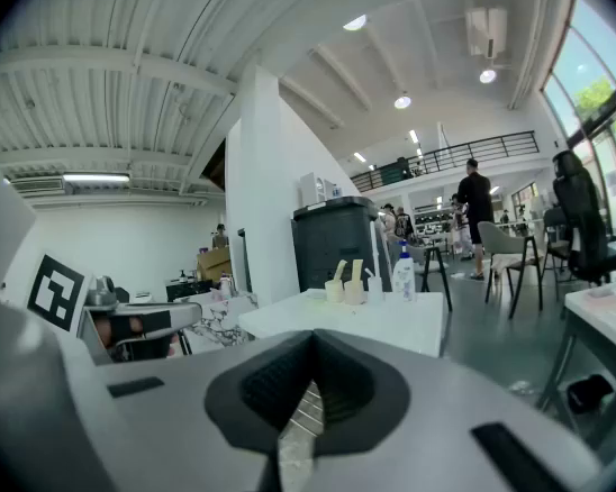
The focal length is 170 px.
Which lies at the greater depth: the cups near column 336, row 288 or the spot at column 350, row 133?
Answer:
the spot at column 350, row 133
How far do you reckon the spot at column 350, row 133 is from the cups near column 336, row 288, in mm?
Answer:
about 6691 mm
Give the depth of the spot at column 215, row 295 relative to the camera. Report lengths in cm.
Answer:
about 120.0 cm
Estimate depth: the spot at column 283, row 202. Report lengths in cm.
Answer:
about 111.4 cm
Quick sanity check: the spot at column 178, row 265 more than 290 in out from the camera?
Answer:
no
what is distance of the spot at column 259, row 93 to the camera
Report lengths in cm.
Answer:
about 101.0 cm
